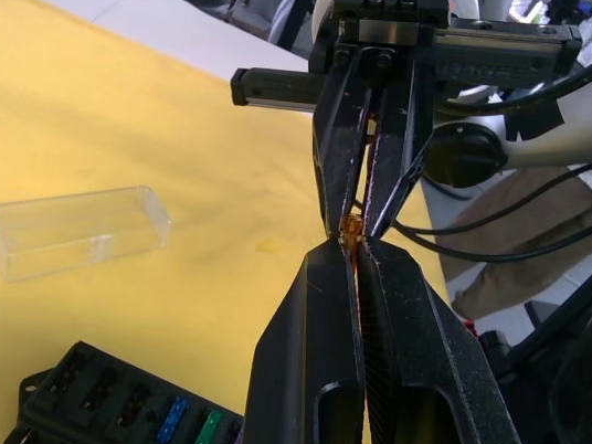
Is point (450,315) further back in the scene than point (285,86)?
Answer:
no
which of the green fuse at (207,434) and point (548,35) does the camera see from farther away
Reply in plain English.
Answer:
My answer is the green fuse at (207,434).
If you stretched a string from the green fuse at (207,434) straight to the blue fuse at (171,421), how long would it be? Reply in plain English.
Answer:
Straight line: 1.6 cm.
